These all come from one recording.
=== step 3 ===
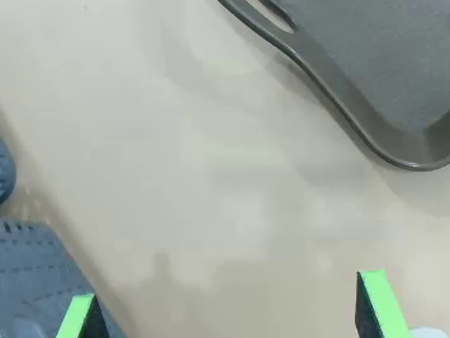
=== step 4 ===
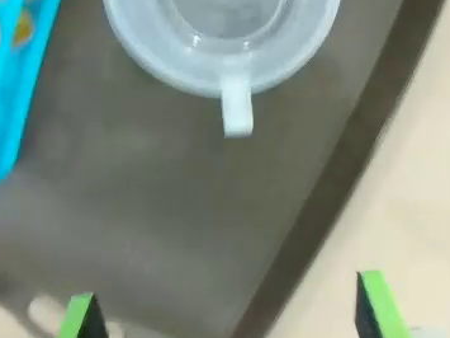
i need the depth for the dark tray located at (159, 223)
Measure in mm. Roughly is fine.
335 mm
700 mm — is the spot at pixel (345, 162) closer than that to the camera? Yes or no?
yes
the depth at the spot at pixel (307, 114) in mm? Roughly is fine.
305 mm
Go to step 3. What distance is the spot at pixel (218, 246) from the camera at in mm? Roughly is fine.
248 mm
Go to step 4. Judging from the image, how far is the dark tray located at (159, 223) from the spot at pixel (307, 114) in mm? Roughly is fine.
132 mm
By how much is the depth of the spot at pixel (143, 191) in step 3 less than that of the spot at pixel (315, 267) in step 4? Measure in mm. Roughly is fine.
96 mm
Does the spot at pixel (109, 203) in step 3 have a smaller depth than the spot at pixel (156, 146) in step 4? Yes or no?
yes
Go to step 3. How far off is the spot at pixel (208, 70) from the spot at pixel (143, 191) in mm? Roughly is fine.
77 mm
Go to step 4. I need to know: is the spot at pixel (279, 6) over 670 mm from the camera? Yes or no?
no
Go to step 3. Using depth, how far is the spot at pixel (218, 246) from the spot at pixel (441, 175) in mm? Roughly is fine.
128 mm
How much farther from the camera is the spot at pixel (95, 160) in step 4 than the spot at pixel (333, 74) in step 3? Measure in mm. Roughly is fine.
87 mm
